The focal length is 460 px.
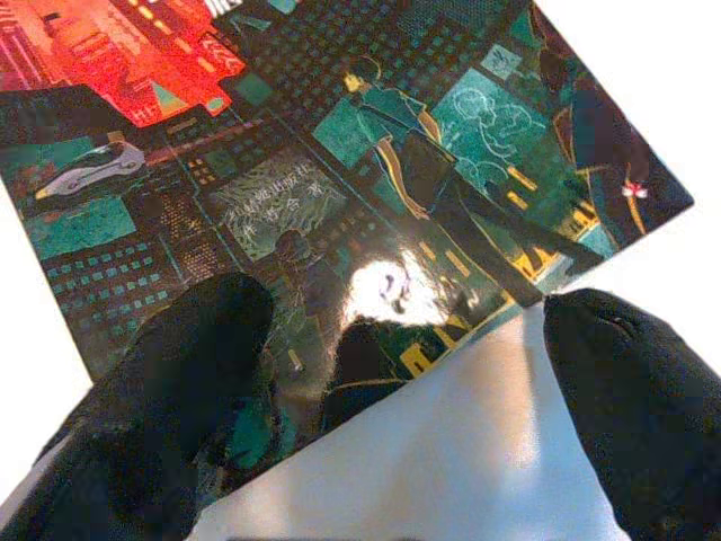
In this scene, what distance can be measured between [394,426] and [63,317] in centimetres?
8.2

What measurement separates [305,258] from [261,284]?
1.2 cm

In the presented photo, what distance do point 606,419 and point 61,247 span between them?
0.125 metres

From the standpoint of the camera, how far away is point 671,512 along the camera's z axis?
0.209ft

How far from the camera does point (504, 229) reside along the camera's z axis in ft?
0.376

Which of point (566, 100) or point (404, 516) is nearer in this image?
point (404, 516)

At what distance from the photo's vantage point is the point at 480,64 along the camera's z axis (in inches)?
5.06

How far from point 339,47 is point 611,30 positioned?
0.258 ft

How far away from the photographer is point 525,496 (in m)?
0.108

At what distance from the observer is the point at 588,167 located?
11.9cm

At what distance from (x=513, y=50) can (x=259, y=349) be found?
10.7 centimetres

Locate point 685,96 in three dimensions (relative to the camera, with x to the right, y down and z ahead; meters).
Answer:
(0.088, -0.049, 0.126)

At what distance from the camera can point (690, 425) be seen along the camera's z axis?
61 millimetres

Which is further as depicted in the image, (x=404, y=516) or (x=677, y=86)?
(x=677, y=86)

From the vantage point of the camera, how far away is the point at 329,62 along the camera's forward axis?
0.427 ft

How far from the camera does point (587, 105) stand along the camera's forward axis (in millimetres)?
124

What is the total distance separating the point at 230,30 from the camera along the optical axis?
0.439 feet

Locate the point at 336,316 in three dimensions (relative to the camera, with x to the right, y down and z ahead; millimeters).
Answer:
(-6, 10, 110)

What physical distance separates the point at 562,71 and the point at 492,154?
0.034 m

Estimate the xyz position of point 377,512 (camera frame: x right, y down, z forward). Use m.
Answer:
(0.003, 0.054, 0.104)
